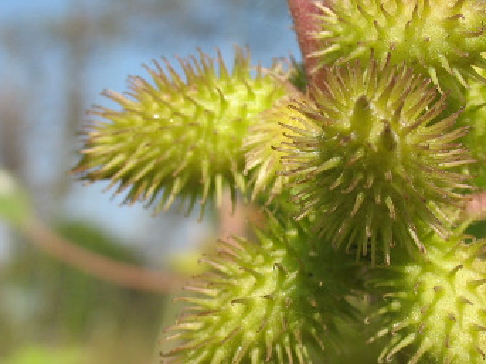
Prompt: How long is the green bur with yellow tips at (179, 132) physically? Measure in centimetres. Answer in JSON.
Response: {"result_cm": 2.1}

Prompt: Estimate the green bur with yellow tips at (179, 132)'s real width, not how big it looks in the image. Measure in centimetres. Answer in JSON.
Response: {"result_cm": 1.4}

